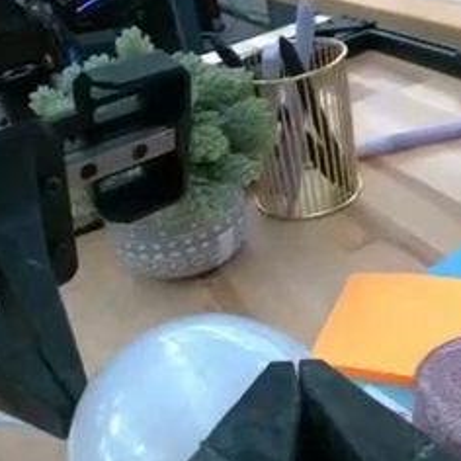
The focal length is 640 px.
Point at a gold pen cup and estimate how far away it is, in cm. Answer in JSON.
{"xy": [307, 184], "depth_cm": 43.5}
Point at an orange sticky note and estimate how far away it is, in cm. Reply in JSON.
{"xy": [403, 311], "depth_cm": 32.8}
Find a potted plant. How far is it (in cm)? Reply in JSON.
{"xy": [176, 243], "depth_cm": 38.0}
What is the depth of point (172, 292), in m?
0.410
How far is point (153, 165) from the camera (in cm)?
22.8
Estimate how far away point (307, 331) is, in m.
0.350
